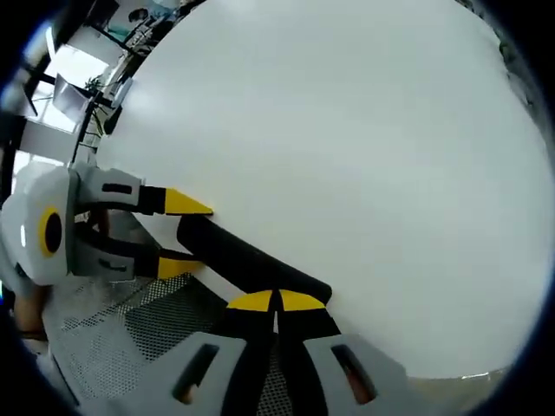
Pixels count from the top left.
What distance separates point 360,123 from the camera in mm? 129 mm.
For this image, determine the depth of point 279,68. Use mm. 161 mm.
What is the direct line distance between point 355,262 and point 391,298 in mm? 45 mm.
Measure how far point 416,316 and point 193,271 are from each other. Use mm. 214 mm.
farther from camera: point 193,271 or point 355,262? Point 193,271.
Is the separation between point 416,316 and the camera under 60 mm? No.
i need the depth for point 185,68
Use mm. 232 mm.
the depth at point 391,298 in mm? 109 mm.
